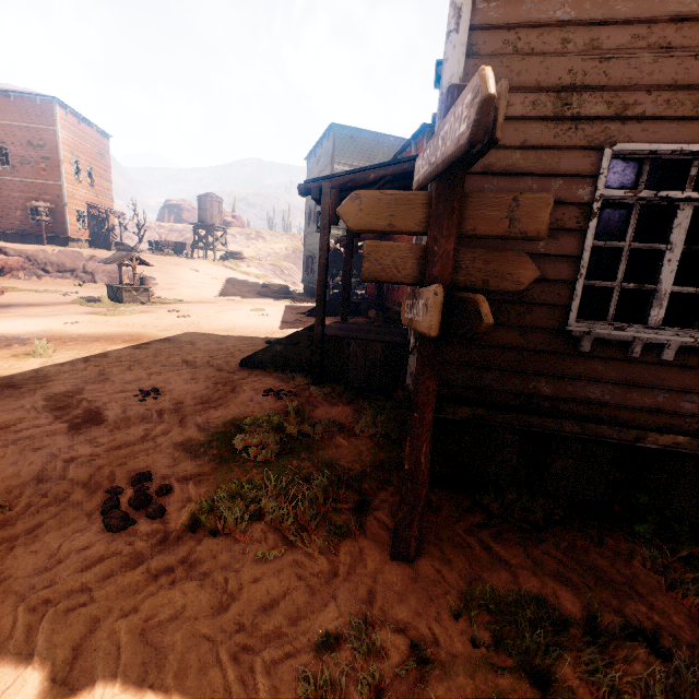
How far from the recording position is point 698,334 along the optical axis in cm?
292

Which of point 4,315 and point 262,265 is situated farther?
point 262,265

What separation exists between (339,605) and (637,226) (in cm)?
1186

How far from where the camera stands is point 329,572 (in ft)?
8.36

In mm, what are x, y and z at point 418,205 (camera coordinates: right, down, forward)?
(460, -953, 2318)

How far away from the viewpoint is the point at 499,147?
2.97 m

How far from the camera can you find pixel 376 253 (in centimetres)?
234

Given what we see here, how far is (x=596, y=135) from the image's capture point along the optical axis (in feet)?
9.23

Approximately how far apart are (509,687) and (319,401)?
4.48 meters

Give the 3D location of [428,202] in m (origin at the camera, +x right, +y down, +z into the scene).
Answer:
(0.52, -0.97, 2.30)

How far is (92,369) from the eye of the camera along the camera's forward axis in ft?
22.1

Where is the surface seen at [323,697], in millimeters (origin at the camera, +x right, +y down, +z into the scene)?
(-125, 1693, 1701)

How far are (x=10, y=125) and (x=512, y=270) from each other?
40177mm

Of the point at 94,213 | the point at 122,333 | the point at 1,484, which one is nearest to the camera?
the point at 1,484

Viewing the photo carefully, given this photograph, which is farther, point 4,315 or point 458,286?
point 4,315

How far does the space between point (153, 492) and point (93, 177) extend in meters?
39.9

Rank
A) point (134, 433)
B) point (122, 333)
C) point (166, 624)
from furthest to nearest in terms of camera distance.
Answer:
1. point (122, 333)
2. point (134, 433)
3. point (166, 624)

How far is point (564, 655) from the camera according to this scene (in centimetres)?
209

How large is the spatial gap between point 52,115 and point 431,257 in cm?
3845

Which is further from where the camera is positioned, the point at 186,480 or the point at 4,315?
the point at 4,315

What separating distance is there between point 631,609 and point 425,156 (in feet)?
11.3

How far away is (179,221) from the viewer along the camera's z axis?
6306cm

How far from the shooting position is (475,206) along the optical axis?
7.30ft
